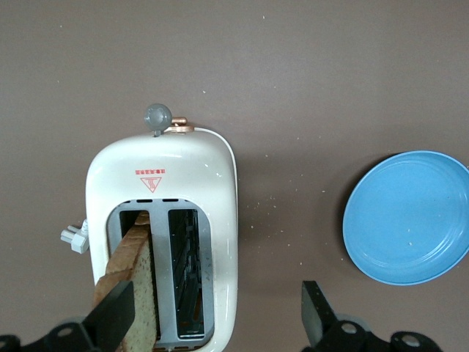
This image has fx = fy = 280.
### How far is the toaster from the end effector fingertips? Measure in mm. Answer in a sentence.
Measured at the fingertips, my distance to the toaster is 105 millimeters.

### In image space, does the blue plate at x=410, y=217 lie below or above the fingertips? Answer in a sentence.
In the photo, the blue plate at x=410, y=217 is above the fingertips.

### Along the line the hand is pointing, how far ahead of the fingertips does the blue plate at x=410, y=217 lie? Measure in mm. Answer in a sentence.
Along where the gripper points, the separation between its tips and the blue plate is 250 millimeters.

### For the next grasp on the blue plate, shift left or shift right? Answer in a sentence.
Relative to my fingers, the blue plate is on my right.

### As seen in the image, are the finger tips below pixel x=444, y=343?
No.

